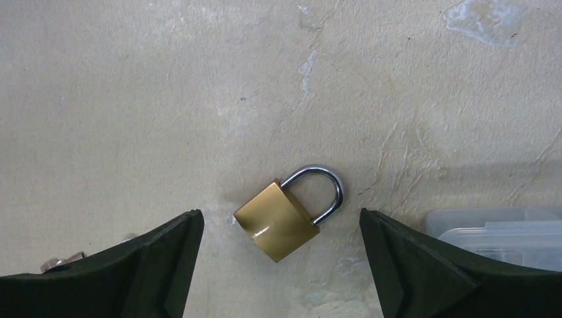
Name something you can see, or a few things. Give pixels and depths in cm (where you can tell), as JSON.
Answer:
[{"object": "clear plastic box", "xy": [504, 232]}, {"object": "padlock", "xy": [277, 225], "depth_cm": 15.4}]

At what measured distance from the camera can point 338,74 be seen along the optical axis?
0.141 meters

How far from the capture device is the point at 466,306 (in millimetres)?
65

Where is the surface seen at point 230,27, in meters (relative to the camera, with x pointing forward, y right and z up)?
(0.146, -0.028, 0.069)

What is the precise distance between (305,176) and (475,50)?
0.323 ft

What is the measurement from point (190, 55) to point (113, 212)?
0.113 metres

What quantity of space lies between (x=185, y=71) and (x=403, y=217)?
0.140 m

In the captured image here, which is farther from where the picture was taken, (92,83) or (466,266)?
(92,83)

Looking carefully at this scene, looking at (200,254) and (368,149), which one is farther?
(200,254)

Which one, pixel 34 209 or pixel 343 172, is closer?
pixel 343 172

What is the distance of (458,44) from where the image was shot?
12.8 centimetres

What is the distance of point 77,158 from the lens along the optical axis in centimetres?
18.2

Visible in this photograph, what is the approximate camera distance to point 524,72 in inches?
4.96

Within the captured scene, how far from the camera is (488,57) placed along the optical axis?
0.417ft

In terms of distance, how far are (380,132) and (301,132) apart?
0.131ft

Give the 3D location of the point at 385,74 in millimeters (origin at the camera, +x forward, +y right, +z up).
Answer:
(137, 47, 42)

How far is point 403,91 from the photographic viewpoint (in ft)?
0.450

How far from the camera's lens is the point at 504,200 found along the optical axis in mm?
139
